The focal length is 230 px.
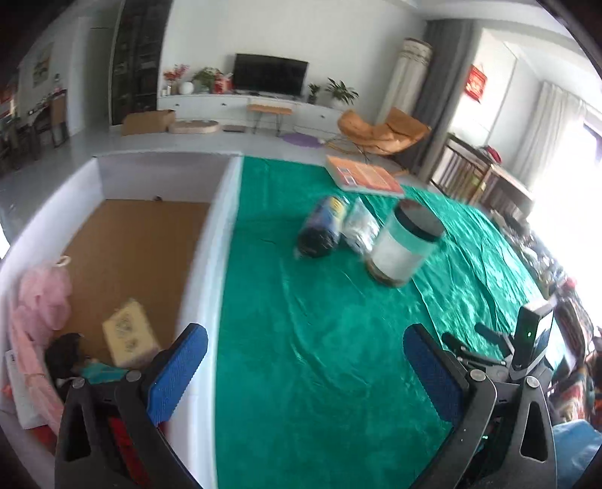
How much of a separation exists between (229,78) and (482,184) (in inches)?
119.10

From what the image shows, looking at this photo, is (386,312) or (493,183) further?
(493,183)

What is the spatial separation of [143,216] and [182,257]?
0.431 ft

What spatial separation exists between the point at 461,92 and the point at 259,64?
7.661ft

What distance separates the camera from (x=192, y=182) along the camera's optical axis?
1.102 ft

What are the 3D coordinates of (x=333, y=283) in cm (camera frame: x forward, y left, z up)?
(32.4, -4.1, -3.4)

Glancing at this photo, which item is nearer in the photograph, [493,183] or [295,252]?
[295,252]

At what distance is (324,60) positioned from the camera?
203.0 cm

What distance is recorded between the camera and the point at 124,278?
0.236 m

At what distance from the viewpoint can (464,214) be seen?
2.240ft

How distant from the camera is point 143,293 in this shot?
0.758 feet

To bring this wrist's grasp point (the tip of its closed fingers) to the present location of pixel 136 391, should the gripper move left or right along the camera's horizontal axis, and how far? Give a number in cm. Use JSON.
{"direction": "left", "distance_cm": 5.4}

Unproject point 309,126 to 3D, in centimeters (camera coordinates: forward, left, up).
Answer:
(253.0, -5.6, 163.4)

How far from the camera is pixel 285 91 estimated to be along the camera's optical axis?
2.285 metres

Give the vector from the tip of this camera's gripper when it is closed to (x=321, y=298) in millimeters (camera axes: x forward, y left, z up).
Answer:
(170, -22, -16)

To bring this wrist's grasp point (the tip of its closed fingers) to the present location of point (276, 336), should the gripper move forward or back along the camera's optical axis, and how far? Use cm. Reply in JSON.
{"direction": "forward", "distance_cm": 11.7}

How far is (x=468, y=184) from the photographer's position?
187.7 cm

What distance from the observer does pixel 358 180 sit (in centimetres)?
55.6

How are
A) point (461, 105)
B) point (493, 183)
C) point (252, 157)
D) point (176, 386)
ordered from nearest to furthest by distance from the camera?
1. point (176, 386)
2. point (252, 157)
3. point (461, 105)
4. point (493, 183)

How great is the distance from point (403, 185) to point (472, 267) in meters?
0.354

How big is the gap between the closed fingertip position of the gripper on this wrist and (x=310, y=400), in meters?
0.131

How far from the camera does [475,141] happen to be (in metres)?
2.007

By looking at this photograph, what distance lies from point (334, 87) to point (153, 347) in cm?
306.6

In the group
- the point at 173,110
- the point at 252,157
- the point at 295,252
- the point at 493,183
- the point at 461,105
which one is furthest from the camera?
the point at 493,183

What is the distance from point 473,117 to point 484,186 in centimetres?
98.0

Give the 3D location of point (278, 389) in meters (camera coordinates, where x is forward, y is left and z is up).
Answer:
(0.205, 0.026, -0.131)

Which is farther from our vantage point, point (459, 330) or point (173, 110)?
point (173, 110)
